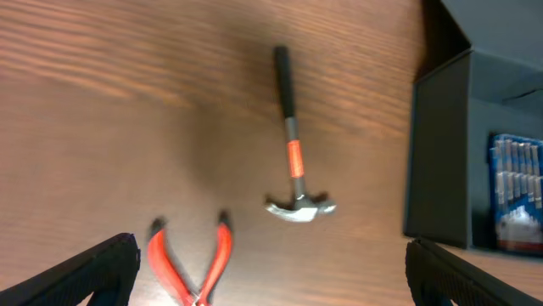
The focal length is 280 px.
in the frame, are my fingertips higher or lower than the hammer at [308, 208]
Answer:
lower
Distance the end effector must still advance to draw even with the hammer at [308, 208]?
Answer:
5.6 inches
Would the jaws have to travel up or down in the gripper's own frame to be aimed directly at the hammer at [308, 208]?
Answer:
down
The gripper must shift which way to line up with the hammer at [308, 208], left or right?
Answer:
right
